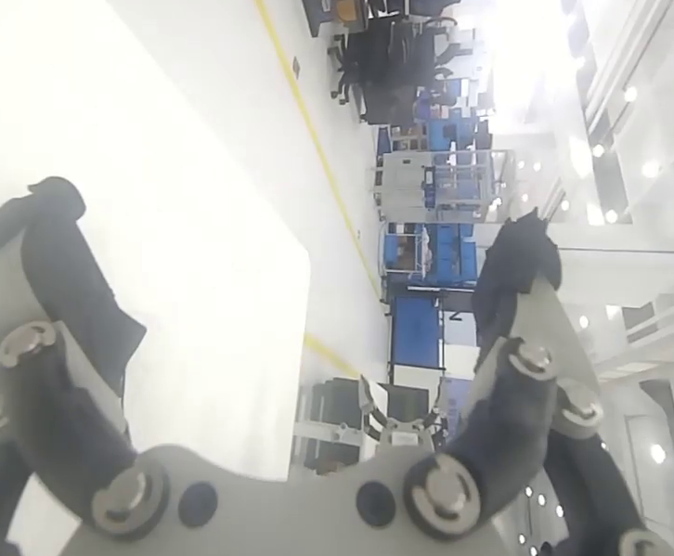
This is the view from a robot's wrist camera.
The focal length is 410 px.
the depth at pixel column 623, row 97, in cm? 568.4 cm.
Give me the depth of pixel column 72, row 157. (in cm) 30.2 cm.
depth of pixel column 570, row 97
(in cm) 590.4 cm.
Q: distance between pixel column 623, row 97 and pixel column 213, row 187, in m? 6.961 m.
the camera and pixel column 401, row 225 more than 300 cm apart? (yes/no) Yes.
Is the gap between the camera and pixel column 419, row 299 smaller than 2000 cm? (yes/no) Yes.
